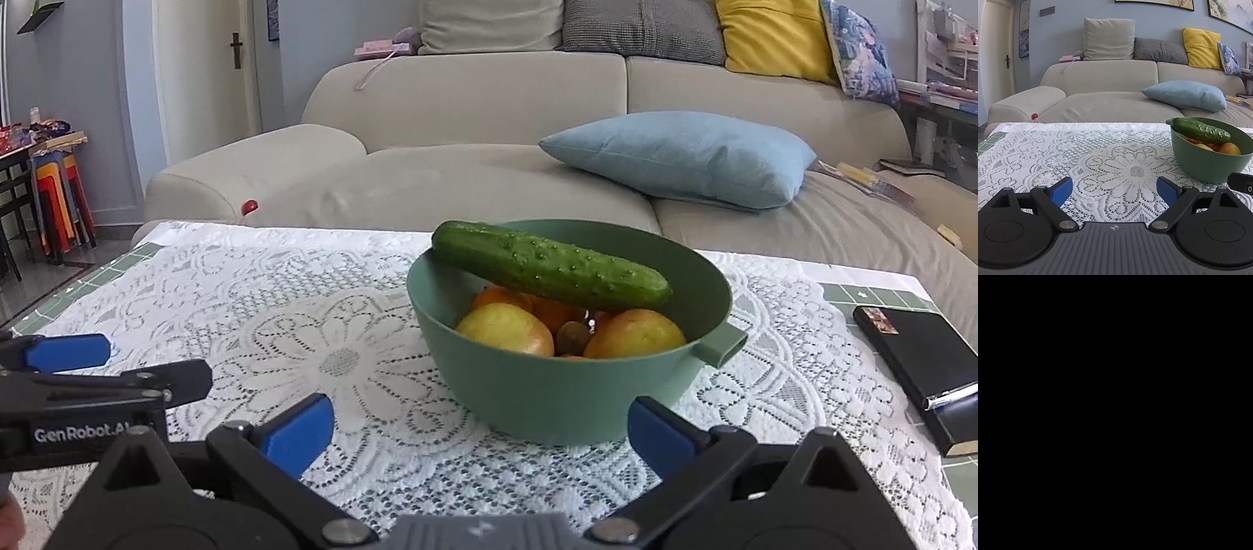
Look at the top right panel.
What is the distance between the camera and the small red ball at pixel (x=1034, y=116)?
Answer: It's roughly 70.4 cm from the lens.
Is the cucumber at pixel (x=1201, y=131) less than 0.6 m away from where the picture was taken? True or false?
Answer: true
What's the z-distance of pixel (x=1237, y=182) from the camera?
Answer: Maybe 12.1 cm.
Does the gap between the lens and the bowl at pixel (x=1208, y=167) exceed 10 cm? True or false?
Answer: true
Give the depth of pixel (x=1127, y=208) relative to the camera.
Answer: That's 22.0 cm.
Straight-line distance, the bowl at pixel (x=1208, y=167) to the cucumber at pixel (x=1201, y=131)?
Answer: About 8.8 cm apart.
